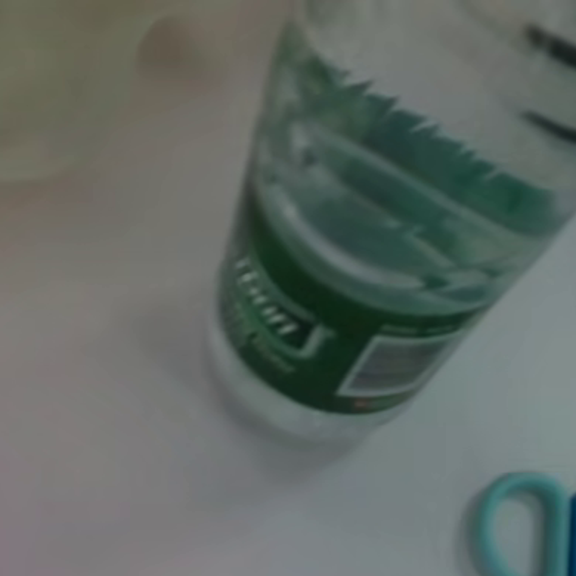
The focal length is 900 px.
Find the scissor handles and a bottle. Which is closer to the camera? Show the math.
Scissor handles: pixel (569, 569), depth: about 24.5 cm
Bottle: pixel (415, 222), depth: about 14.9 cm
Depths: 14.9 < 24.5
Closer to the camera: bottle
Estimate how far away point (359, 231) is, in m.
0.153
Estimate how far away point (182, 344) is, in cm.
23.9
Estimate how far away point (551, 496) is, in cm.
25.3
